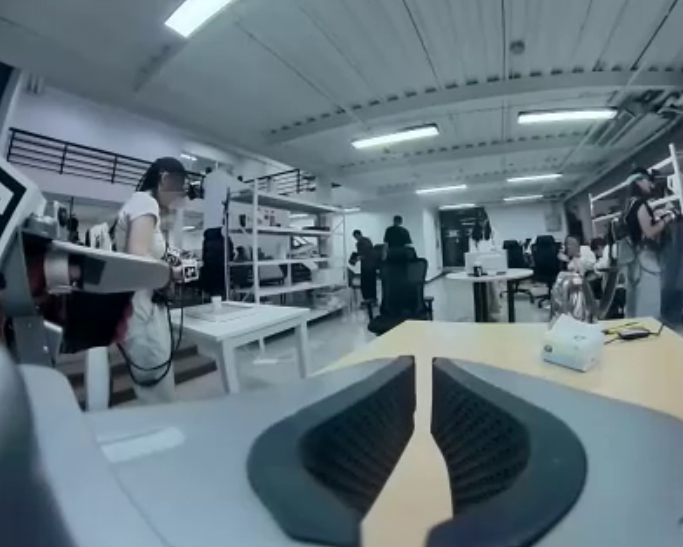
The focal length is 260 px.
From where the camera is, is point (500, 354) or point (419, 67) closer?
point (500, 354)

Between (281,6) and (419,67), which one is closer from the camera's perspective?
(281,6)

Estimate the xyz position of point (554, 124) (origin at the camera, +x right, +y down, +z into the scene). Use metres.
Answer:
(2.954, -2.133, 2.550)

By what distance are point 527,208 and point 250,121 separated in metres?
5.116

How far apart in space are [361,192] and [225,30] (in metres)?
3.711

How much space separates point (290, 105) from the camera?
292.6cm

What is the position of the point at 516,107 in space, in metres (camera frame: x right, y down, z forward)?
(2.067, -2.074, 2.357)

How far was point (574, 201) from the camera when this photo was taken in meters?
3.456

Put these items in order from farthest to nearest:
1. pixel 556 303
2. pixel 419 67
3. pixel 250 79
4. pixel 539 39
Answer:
pixel 250 79 → pixel 419 67 → pixel 539 39 → pixel 556 303

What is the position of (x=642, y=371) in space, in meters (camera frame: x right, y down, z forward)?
(0.604, 0.251, 0.319)

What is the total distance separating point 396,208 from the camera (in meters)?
4.922

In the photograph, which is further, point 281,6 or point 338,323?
point 338,323

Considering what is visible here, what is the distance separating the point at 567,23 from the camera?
0.979 metres

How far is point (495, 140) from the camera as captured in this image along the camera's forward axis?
336.7 centimetres

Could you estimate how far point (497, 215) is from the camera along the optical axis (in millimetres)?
4607

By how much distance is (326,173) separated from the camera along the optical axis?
4848 mm

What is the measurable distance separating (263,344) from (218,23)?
316.7 cm

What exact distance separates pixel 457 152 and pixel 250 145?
3.334 meters

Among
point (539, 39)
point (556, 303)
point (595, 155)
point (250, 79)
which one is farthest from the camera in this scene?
point (595, 155)

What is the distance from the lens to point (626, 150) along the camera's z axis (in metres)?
2.288

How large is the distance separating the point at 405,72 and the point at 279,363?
3.160 meters

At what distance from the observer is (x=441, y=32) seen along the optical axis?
4.912 ft

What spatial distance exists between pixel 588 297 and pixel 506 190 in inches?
180.06
